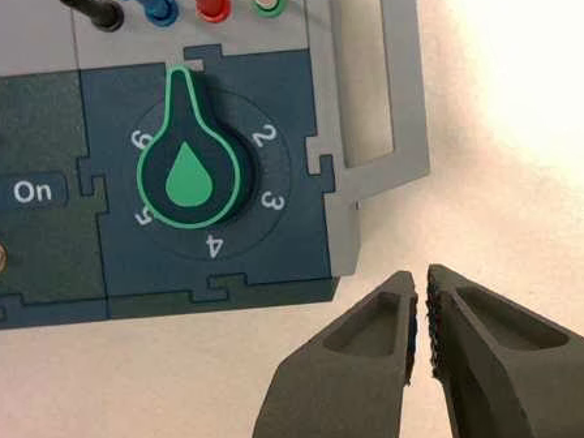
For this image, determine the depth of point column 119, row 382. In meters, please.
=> Roughly 0.362 meters.
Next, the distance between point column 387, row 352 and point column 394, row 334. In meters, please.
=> They're about 0.007 meters apart.
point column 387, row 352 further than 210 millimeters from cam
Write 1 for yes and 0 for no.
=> 0
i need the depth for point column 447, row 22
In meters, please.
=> Estimated at 0.302 meters.
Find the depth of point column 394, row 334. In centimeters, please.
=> Somewhere near 9.5 centimeters.
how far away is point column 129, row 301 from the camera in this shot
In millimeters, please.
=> Roughly 261 millimeters.
